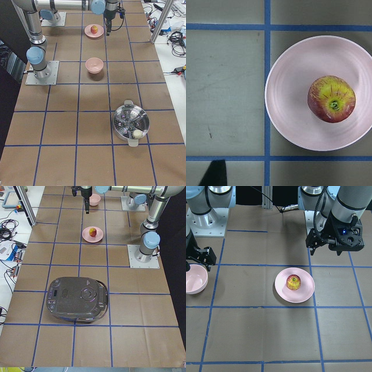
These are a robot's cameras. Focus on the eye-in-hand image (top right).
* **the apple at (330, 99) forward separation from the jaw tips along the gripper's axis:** 9.3 in
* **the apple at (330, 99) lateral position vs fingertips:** 2.1 in right
